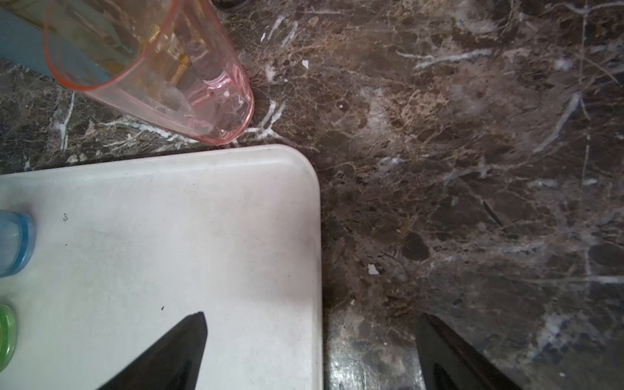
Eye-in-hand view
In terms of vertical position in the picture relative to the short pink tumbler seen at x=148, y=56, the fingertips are further down.
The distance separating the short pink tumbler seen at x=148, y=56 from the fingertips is 0.13 m.
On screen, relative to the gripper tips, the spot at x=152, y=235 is higher.
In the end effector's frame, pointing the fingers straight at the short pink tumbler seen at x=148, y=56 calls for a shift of 0.07 m left and 0.10 m up.
